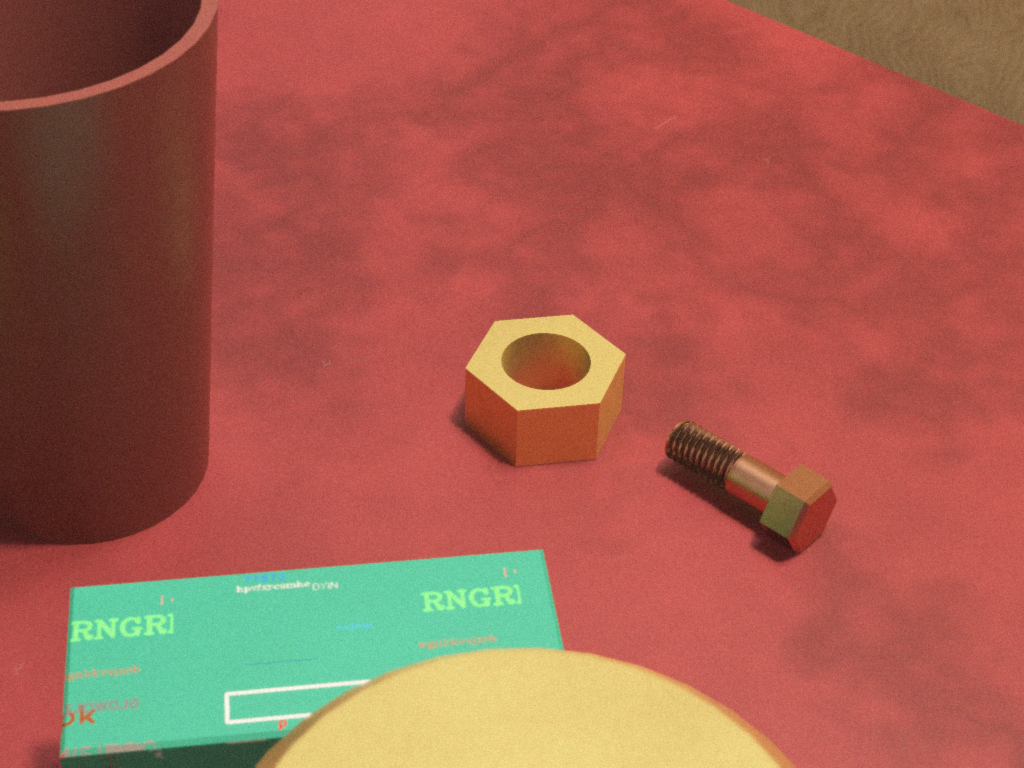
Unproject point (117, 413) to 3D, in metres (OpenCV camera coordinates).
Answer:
(-0.079, 0.006, 0.368)

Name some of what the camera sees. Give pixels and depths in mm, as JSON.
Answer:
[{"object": "nut", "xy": [544, 365], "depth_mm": 431}, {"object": "bolt", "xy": [758, 485], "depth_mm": 395}]

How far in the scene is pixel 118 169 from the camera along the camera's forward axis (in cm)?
32.8

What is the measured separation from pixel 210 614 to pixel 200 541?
0.260 ft

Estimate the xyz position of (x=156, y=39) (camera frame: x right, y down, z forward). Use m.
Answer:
(-0.072, -0.070, 0.371)

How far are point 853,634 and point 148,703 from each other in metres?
0.151

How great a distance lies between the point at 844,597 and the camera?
1.266ft

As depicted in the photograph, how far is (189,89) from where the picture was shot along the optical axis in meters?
0.333

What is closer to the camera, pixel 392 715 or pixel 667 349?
pixel 392 715

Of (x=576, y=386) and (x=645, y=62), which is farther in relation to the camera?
(x=645, y=62)

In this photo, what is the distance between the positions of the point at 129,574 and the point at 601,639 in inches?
3.94

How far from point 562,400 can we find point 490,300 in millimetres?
63

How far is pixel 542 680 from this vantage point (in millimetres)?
223

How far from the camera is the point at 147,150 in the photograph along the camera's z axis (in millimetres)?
331

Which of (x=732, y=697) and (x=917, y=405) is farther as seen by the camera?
(x=917, y=405)

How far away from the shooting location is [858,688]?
1.204ft

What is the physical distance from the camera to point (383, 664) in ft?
1.012

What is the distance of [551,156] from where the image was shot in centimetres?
51.2
